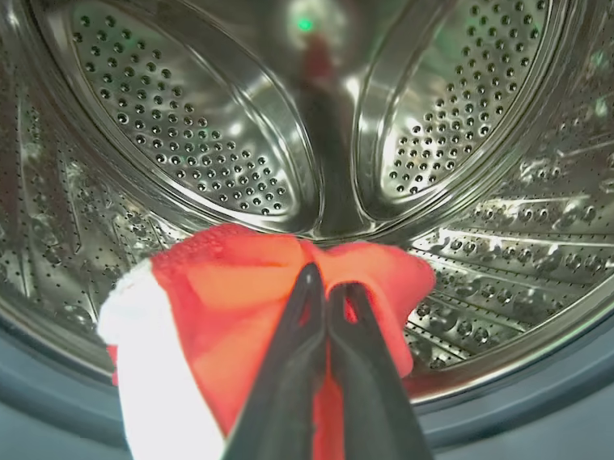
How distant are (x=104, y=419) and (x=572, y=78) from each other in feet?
1.32

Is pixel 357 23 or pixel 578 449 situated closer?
pixel 578 449

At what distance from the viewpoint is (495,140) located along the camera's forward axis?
39.0 centimetres

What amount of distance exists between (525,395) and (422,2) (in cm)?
29.7

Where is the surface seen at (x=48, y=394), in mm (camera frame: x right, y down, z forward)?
(-102, 65, 166)

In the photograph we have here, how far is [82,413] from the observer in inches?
6.73

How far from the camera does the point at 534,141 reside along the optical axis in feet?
1.18

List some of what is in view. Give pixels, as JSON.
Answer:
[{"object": "red garment", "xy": [225, 300]}]

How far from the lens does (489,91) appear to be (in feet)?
1.21

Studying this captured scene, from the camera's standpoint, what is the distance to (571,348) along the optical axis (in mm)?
188

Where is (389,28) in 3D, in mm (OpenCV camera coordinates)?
(70, -173, 326)

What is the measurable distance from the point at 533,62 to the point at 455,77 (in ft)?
0.23

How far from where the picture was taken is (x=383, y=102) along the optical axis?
1.224 feet

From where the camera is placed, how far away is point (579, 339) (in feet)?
0.61

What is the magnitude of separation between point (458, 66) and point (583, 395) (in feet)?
0.97

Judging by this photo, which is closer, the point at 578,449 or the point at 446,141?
the point at 578,449

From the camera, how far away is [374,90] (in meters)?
0.36
